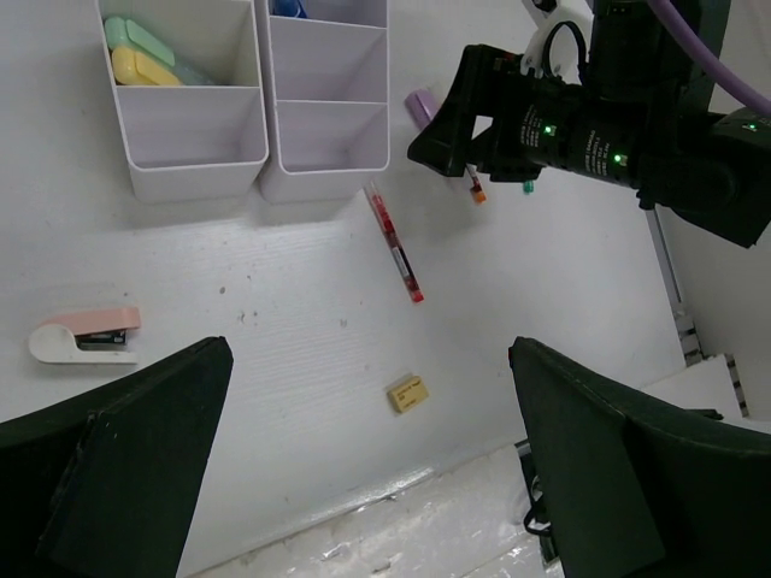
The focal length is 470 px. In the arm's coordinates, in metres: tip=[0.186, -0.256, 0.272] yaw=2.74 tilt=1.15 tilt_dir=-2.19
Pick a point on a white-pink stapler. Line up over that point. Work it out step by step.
White-pink stapler: pixel (89, 337)
Spot straight below the gripper: (242, 379)
Error right in the image ~ -0.108 m
Error up in the image ~ 0.026 m
Image right, in the arm's axes = (cos(yaw), sin(yaw)) = (cos(2.74), sin(2.74)) = (-0.920, 0.391)
Image up, in the arm's axes = (-sin(yaw), cos(yaw)) = (-0.391, -0.920)
Move = error right * image right + error up * image up = -0.108 * (-0.920, 0.391) + 0.026 * (-0.391, -0.920) = (0.089, -0.066) m
New position = tip + move = (0.186, -0.256) + (0.089, -0.066) = (0.275, -0.322) m
Distance to move = sqrt(0.089**2 + (-0.066)**2) = 0.111 m
Lined up before the move (within 0.02 m)? 0.111 >= 0.02, so no
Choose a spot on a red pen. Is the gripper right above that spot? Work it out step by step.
Red pen: pixel (387, 225)
Spot straight below the gripper: (242, 379)
Error right in the image ~ 0.125 m
Error up in the image ~ 0.148 m
Image right, in the arm's axes = (cos(yaw), sin(yaw)) = (cos(2.74), sin(2.74)) = (-0.920, 0.391)
Image up, in the arm's axes = (-sin(yaw), cos(yaw)) = (-0.391, -0.920)
Move = error right * image right + error up * image up = 0.125 * (-0.920, 0.391) + 0.148 * (-0.391, -0.920) = (-0.173, -0.087) m
New position = tip + move = (0.186, -0.256) + (-0.173, -0.087) = (0.013, -0.343) m
Distance to move = sqrt((-0.173)**2 + (-0.087)**2) = 0.194 m
Lined up (within 0.02 m)? 0.194 >= 0.02, so no
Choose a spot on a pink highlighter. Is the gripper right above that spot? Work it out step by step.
Pink highlighter: pixel (422, 102)
Spot straight below the gripper: (242, 379)
Error right in the image ~ 0.161 m
Error up in the image ~ 0.286 m
Image right, in the arm's axes = (cos(yaw), sin(yaw)) = (cos(2.74), sin(2.74)) = (-0.920, 0.391)
Image up, in the arm's axes = (-sin(yaw), cos(yaw)) = (-0.391, -0.920)
Move = error right * image right + error up * image up = 0.161 * (-0.920, 0.391) + 0.286 * (-0.391, -0.920) = (-0.260, -0.200) m
New position = tip + move = (0.186, -0.256) + (-0.260, -0.200) = (-0.074, -0.456) m
Distance to move = sqrt((-0.260)**2 + (-0.200)**2) = 0.328 m
Lined up (within 0.02 m)? 0.328 >= 0.02, so no
